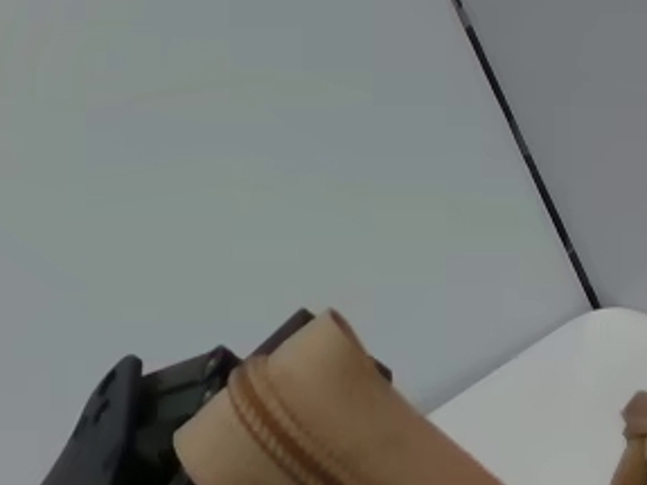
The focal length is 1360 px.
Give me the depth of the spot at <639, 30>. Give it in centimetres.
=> The camera is 60.5cm from the spot at <639, 30>.
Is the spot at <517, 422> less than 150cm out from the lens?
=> Yes
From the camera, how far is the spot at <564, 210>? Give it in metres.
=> About 0.765m from the camera.
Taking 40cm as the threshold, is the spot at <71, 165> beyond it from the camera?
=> Yes
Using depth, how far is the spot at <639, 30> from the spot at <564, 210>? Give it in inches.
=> Around 6.9in, point to point.
